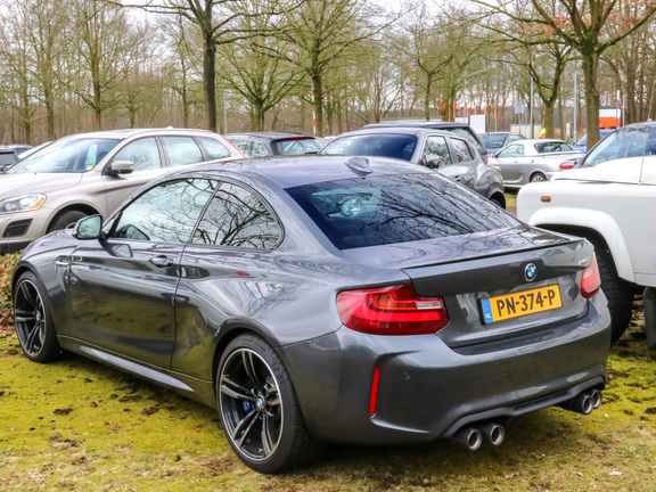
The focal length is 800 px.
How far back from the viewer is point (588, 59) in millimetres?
19075

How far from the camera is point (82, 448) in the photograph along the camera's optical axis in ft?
13.7

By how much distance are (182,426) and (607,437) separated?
7.53ft

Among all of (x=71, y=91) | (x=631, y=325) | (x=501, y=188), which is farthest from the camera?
(x=71, y=91)

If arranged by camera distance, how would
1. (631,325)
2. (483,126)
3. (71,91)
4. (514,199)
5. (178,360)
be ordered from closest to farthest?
(178,360) → (631,325) → (514,199) → (71,91) → (483,126)

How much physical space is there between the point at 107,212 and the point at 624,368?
22.2ft

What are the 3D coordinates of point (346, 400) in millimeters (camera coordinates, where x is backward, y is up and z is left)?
(-3353, -648, -79)

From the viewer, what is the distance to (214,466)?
391cm

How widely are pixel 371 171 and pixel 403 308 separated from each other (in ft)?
4.26

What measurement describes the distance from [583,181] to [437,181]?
6.96 ft

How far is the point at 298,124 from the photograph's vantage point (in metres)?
51.9

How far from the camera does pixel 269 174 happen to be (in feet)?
14.0

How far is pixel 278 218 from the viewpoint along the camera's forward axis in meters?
3.95

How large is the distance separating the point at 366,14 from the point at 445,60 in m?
10.3

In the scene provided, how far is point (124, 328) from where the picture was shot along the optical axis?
15.6ft

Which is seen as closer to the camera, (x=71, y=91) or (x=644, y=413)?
(x=644, y=413)

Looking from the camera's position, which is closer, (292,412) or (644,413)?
(292,412)

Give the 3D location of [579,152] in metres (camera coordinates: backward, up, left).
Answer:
(-22.73, 2.66, -7.11)

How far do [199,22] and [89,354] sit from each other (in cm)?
1536

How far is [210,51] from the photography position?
19.4 metres

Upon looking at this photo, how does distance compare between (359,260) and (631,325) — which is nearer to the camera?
(359,260)

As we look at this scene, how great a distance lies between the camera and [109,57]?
39350 mm

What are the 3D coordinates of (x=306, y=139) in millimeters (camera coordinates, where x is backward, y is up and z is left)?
(-16652, 2220, 440)
